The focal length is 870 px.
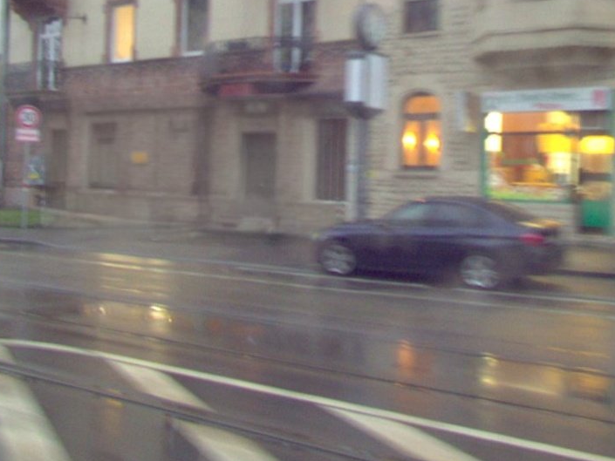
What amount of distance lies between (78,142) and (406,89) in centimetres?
1336

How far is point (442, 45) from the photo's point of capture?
71.2 ft

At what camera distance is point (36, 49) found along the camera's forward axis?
3212 cm

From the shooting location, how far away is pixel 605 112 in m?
19.3

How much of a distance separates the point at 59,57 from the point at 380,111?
2054 cm

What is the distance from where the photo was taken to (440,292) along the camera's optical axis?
13870 millimetres

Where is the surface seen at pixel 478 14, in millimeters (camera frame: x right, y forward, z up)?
(4104, 20498, 5030)

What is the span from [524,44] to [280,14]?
8.71 metres

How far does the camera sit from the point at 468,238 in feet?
46.4

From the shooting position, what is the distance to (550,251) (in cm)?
1372

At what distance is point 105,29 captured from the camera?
29567 mm

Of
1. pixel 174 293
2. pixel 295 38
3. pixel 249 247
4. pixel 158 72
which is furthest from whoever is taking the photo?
pixel 158 72

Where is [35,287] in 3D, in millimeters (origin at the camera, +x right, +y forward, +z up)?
(-3679, 11887, -730)

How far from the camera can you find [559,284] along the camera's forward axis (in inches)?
589

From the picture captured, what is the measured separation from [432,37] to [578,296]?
1020cm

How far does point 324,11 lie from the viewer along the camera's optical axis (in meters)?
23.9

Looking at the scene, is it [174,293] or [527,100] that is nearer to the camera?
[174,293]

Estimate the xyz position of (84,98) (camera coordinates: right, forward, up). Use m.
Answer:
(-7.84, 30.34, 4.49)

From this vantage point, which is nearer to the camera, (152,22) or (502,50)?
(502,50)

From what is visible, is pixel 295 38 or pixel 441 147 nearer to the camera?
pixel 441 147

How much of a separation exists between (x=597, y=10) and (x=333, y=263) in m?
8.39

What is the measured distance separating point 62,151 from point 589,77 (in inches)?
754

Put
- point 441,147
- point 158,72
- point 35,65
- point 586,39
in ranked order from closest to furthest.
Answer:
point 586,39, point 441,147, point 158,72, point 35,65
